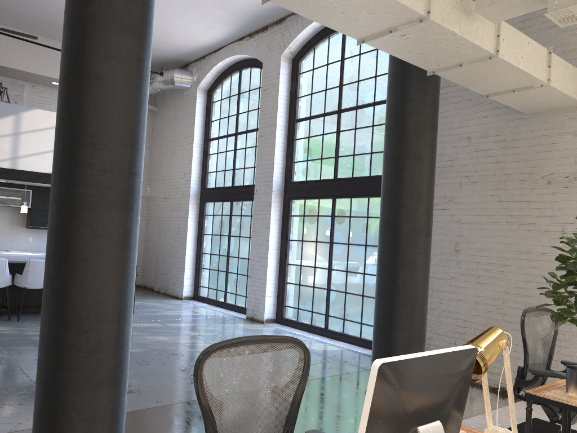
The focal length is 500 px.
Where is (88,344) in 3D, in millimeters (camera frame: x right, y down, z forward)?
(-1148, 690, 2862)

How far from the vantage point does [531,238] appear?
524 centimetres

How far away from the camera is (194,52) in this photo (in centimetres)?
1086

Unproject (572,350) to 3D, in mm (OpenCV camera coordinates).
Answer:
(2768, 1228, 4865)

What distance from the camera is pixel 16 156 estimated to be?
8.56 m

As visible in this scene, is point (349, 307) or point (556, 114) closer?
point (556, 114)

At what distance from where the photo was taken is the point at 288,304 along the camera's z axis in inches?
344

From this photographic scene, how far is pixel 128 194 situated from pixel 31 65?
30.0 feet

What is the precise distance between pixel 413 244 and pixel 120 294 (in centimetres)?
288

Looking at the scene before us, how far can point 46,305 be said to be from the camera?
290cm

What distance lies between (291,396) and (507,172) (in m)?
4.26

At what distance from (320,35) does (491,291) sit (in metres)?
5.19

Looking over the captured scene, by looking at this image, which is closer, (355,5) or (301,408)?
(355,5)

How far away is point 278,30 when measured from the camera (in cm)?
896

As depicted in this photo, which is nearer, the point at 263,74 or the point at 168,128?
the point at 263,74

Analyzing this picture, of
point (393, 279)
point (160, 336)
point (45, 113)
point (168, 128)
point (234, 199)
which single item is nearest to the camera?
point (393, 279)

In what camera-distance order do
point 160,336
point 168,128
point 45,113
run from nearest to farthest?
point 160,336 → point 45,113 → point 168,128

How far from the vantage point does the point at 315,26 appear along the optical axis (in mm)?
8346

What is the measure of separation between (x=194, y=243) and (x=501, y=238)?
286 inches

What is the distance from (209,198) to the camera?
1097 cm

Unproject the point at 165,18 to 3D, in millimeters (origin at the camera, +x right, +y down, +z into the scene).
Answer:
(-2274, -3800, 9226)

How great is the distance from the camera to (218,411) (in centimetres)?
201

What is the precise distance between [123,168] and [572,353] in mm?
4489
